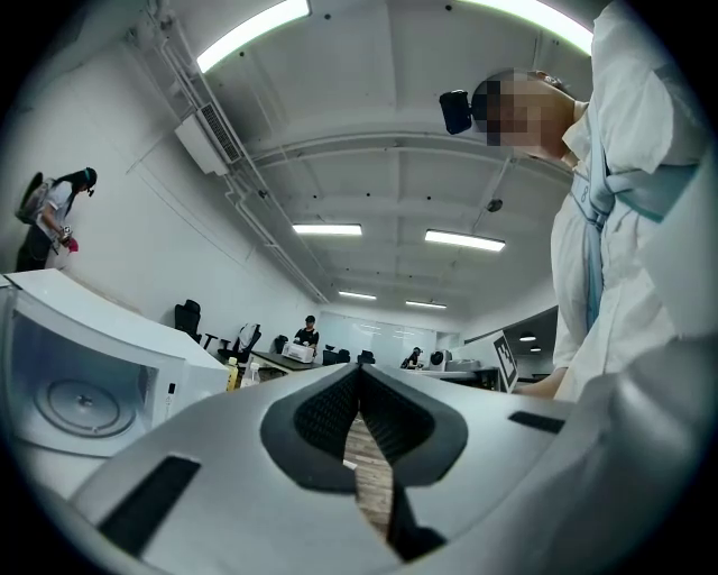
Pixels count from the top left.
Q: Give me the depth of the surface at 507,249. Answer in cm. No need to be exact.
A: It's 293 cm away.
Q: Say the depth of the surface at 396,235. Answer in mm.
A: 3485 mm, roughly.
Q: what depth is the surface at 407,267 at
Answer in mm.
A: Its depth is about 4629 mm.
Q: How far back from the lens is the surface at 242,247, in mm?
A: The depth is 2936 mm.
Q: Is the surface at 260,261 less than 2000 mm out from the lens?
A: No
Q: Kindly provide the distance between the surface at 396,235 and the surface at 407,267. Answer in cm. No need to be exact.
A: Roughly 141 cm.
